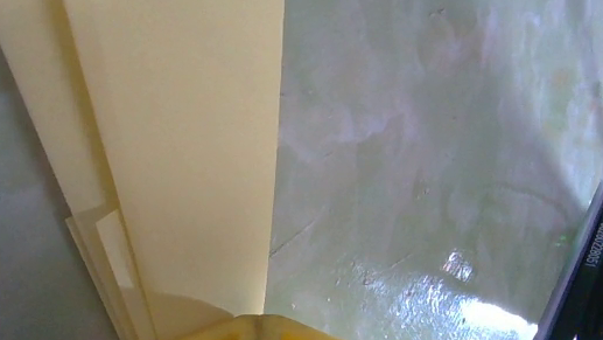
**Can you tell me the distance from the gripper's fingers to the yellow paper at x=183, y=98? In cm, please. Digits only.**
4.7

